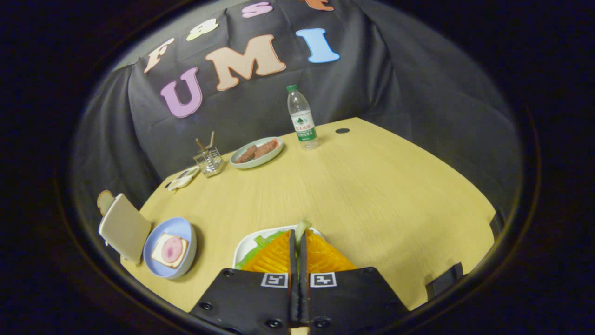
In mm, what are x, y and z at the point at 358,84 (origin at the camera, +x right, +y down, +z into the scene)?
(298, -541, 637)

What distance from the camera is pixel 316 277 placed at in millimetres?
64

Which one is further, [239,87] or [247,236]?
[239,87]

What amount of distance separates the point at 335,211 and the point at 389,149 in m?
0.287

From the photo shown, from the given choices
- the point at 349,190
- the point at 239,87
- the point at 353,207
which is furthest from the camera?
the point at 239,87

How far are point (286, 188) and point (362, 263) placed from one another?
247mm

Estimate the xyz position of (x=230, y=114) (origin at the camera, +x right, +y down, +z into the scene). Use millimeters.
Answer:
(-384, -364, 696)

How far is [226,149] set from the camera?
0.803 m

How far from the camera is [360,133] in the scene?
0.523 m

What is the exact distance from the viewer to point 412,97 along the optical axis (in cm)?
59.1

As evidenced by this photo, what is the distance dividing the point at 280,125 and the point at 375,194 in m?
0.663

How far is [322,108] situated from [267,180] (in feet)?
1.834

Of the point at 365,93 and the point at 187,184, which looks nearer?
the point at 187,184

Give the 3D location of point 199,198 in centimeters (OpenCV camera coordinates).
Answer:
(-33.3, 9.3, 40.7)

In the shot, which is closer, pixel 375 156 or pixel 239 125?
pixel 375 156

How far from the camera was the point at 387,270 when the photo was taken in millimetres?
138

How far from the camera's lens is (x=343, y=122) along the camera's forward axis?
682mm

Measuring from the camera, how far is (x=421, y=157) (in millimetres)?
321

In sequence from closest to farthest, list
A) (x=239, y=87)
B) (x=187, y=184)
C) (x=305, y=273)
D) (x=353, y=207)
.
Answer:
(x=305, y=273)
(x=353, y=207)
(x=187, y=184)
(x=239, y=87)

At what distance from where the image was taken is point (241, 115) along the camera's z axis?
2.332ft

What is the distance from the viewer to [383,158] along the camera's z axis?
0.361m

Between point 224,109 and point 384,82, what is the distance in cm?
91.7

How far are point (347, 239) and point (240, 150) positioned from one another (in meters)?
0.566
